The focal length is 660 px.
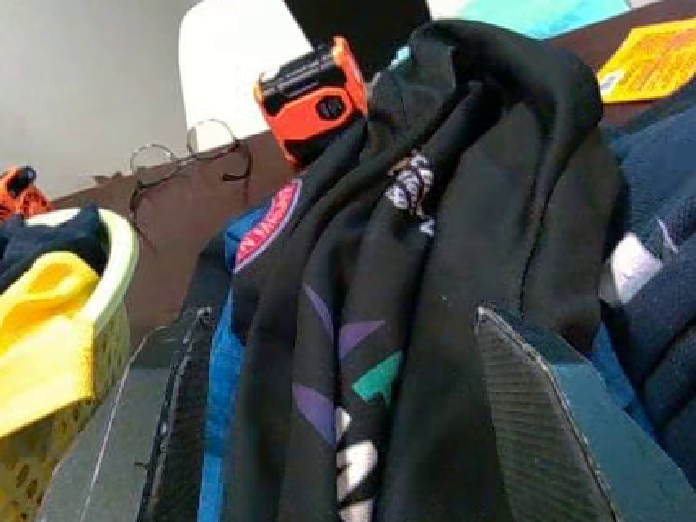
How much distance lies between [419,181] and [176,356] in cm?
14.2

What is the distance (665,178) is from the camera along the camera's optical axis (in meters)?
0.193

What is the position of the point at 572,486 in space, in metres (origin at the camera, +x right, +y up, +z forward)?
(0.026, -0.026, 0.080)

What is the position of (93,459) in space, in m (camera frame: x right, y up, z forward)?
(-0.028, -0.022, 0.073)

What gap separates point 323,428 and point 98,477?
102 mm

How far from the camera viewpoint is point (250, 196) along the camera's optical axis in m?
0.583

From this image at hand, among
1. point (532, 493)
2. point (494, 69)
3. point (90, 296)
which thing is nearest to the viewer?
point (532, 493)

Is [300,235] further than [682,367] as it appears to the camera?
Yes

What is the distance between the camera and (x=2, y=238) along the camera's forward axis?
34.8 cm

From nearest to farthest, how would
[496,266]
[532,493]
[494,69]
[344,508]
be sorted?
[532,493] → [344,508] → [496,266] → [494,69]

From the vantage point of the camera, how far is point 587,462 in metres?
0.078

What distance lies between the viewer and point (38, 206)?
678 mm

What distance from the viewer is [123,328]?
0.307m

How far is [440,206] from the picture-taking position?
211 mm

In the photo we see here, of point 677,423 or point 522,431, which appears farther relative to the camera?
point 677,423

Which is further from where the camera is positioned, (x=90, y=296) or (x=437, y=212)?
(x=90, y=296)

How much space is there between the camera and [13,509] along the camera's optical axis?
26.0cm

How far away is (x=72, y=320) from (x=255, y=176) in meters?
0.362

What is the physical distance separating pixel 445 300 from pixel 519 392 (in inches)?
3.39

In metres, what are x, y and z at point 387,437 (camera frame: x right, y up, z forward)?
(0.009, -0.045, 0.171)

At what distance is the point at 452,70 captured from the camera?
0.861ft

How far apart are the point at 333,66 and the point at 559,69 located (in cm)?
35.9

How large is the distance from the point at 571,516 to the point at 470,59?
0.214 meters
